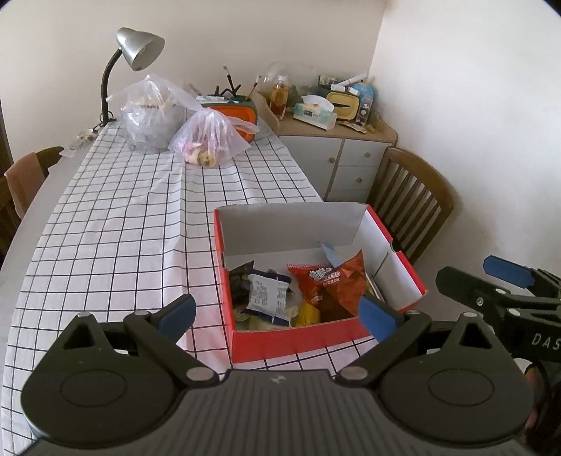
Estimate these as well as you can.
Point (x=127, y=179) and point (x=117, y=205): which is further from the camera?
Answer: point (x=127, y=179)
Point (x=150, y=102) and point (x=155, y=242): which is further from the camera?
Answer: point (x=150, y=102)
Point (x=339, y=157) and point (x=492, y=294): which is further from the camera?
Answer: point (x=339, y=157)
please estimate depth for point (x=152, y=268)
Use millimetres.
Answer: 411
